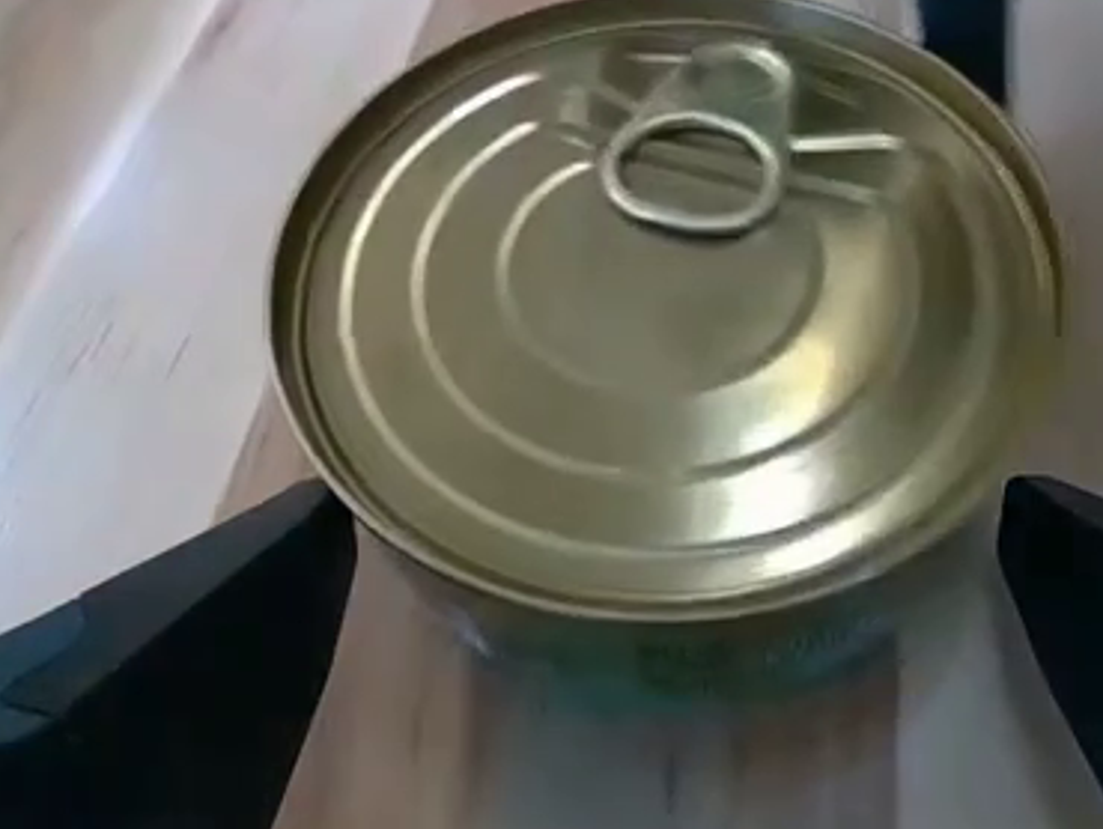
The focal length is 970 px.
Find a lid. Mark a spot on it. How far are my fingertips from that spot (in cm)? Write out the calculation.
Where the fingertips would meet: pixel (693, 526), depth ≈ 11.0 cm
Lid: pixel (666, 275), depth ≈ 10.0 cm
Ahead = object depth - fingertip depth = 10.0 - 11.0 = -1.0 cm
Right of the fingertips ≈ -0.4 cm
Down from the fingertips ≈ -2.7 cm
Total distance = √(ahead² + right² + down²) = √((-1.0)² + (-0.4)² + (-2.7)²) = 2.9 cm
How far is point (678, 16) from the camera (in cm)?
11.6
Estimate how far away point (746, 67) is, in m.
0.11
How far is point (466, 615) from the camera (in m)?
0.09
